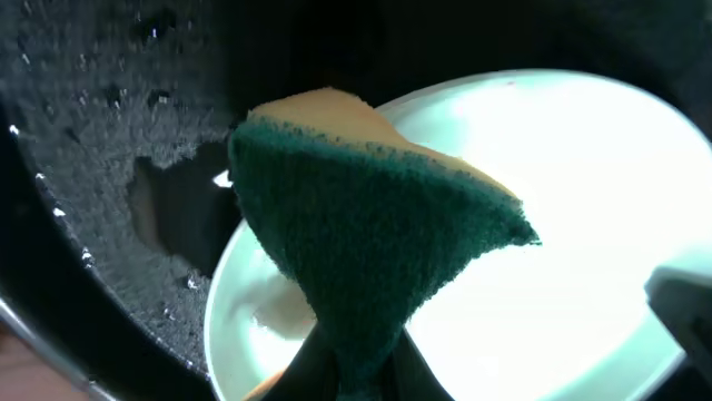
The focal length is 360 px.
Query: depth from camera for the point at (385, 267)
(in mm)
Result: In this image, the depth of the point at (385, 267) is roughly 71 millimetres.
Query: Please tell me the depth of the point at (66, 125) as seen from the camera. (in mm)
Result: From where the picture was taken, the point at (66, 125) is about 100 millimetres away.
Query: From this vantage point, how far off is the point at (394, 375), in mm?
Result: From the viewpoint of this photo, the point at (394, 375) is 66 millimetres away.
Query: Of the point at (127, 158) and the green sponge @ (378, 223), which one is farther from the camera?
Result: Of the pair the green sponge @ (378, 223) and the point at (127, 158), the one farther out is the point at (127, 158).
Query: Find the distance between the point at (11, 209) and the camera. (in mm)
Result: The distance between the lens and the point at (11, 209) is 104 millimetres.
